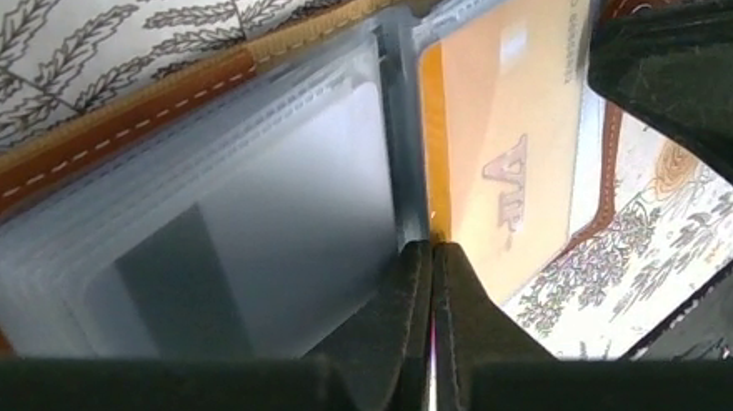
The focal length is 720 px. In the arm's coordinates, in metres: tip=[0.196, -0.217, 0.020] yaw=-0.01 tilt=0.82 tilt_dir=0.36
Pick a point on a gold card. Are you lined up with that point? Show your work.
Gold card: at (498, 72)
Where the gripper would land if lowered straight down: (397, 222)
Error right in the image ~ 0.019 m
Error up in the image ~ 0.034 m
Image right, in the arm's axes = (cos(yaw), sin(yaw)) = (cos(-0.01), sin(-0.01)) = (1.000, -0.010)
Image up, in the arm's axes = (-sin(yaw), cos(yaw)) = (0.010, 1.000)
Move = error right * image right + error up * image up = 0.019 * (1.000, -0.010) + 0.034 * (0.010, 1.000) = (0.019, 0.034) m
New position = tip + move = (0.196, -0.217) + (0.019, 0.034) = (0.215, -0.183) m
Distance to move = sqrt(0.019**2 + 0.034**2) = 0.039 m
Lined up (within 0.02 m)? 0.039 >= 0.02, so no
